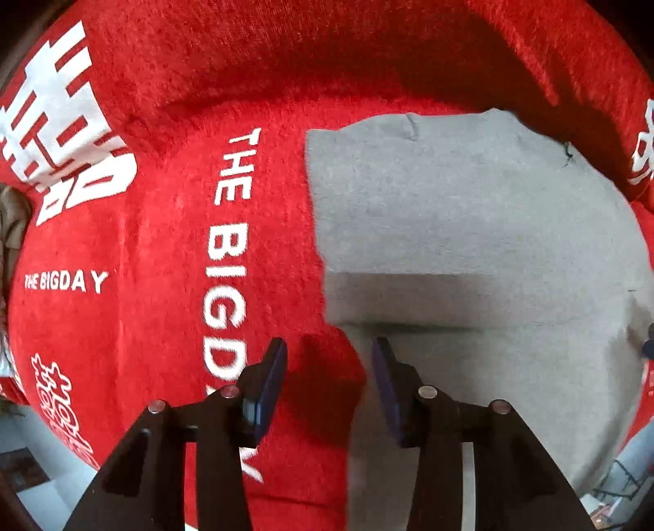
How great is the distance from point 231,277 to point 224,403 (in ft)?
0.413

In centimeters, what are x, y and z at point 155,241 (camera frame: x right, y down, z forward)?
(-17.5, -3.3, 21.1)

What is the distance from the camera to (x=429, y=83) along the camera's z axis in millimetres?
185

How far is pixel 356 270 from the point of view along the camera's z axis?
16.4 cm

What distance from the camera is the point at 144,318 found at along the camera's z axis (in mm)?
194

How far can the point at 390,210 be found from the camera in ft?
0.557

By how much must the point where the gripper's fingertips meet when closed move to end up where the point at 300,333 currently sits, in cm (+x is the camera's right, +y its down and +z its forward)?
(-1.9, 0.6, 3.7)

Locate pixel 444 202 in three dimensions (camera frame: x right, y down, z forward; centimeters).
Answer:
(8.5, -5.3, 16.7)

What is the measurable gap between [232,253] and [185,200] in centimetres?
8.9

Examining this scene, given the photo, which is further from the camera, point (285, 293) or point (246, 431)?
point (285, 293)

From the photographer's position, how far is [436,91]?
193 mm

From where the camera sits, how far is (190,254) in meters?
0.197

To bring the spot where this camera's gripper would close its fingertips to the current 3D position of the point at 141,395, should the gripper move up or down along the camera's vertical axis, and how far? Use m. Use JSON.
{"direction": "down", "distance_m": 0.087}

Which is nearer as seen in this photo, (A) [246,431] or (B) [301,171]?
(A) [246,431]

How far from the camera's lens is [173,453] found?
0.178ft

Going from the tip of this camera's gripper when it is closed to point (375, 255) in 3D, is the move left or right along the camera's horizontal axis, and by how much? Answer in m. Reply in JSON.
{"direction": "right", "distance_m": 0.031}

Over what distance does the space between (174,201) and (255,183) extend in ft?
0.309

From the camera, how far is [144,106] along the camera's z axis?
19.0 centimetres

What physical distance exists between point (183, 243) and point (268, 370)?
164 millimetres

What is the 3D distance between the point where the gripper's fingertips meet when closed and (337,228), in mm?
78

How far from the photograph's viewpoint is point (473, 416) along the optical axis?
0.067 metres

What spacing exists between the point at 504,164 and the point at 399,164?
107 millimetres

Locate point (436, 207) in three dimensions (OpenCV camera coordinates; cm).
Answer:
(7.8, -4.8, 16.6)

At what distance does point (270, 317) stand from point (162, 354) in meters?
0.114
